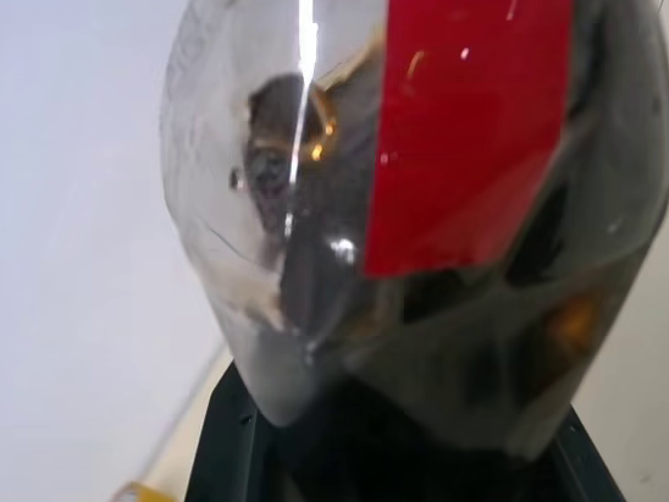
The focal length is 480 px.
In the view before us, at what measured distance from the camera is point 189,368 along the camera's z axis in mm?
541

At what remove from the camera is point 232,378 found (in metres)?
0.08

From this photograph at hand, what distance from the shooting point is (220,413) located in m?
0.07

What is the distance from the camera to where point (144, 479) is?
0.51 m

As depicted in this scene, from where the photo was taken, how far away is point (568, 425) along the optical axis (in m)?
0.07

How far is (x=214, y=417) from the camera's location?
71mm

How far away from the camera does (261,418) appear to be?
6.7 cm

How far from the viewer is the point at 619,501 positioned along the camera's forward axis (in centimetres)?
6.5

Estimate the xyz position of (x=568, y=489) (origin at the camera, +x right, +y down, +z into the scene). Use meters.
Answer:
(0.032, 0.032, 0.066)

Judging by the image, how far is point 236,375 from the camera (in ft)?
0.26

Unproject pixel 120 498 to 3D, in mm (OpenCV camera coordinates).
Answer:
(-195, 227, 437)

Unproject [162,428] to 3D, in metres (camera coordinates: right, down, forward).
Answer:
(-0.186, 0.193, 0.522)
